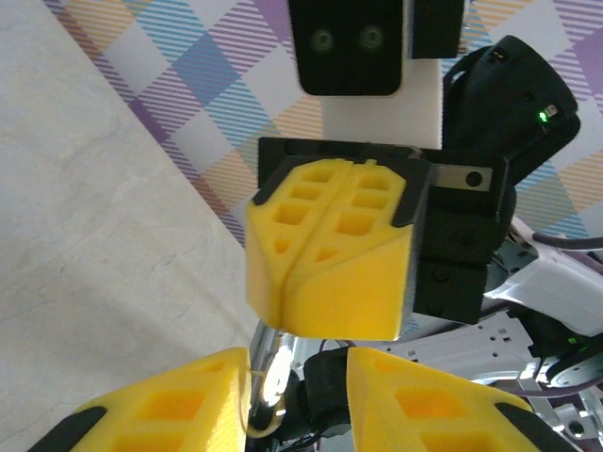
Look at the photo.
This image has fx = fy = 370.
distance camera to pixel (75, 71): 53.1 cm
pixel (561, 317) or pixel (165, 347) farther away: Pixel (165, 347)
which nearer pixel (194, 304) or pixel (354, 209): Pixel (354, 209)
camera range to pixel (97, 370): 33.8 cm
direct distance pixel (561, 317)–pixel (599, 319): 3.7 cm
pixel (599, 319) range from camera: 33.2 cm
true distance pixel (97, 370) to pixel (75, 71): 43.0 cm
